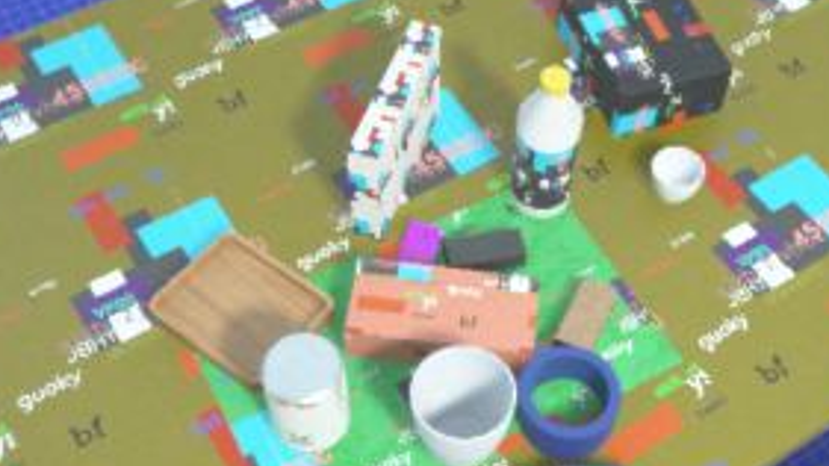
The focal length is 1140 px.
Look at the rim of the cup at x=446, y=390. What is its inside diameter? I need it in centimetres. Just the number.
9.0
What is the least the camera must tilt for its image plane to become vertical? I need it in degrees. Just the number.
55
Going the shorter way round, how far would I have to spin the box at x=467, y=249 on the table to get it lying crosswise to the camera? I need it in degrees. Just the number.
11
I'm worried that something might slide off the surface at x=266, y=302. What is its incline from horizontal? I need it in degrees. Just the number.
0
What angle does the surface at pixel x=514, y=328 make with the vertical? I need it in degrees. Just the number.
90
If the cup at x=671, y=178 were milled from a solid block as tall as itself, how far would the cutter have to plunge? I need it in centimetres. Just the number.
3.7
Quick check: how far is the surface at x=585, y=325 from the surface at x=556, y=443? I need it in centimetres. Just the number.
13.8
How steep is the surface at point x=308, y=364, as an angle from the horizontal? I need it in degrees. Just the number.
0
